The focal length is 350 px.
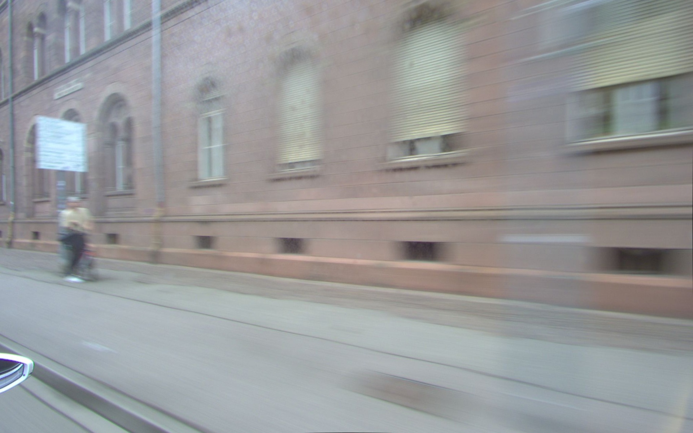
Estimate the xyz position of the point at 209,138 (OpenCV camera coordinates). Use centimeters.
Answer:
(-420, -249, 1079)

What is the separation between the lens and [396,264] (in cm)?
668

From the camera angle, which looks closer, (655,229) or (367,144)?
(655,229)

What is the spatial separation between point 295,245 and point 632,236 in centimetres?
641

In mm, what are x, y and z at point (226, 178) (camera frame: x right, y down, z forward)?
(-3216, -1135, 9430)

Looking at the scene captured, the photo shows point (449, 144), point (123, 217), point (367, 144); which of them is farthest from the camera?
point (449, 144)

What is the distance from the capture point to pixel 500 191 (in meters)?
5.87

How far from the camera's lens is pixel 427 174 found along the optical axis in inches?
257

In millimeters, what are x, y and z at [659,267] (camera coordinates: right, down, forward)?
(4423, 604, 5013)

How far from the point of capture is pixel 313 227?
7774 mm

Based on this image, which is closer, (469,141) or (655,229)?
(655,229)

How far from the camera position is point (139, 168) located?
11.8m

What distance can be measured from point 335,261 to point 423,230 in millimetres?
1988

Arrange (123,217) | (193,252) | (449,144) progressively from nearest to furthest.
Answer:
(193,252)
(123,217)
(449,144)

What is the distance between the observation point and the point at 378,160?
7.04m

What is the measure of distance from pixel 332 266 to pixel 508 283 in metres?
3.36

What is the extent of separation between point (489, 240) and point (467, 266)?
0.57m

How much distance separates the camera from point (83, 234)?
26.3 ft

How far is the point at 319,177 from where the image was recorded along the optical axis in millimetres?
7821

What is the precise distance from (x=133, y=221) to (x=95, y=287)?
5.42 m

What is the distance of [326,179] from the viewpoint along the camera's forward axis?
25.3 feet

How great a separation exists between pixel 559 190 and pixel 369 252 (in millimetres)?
4945

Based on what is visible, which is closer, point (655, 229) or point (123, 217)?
point (655, 229)
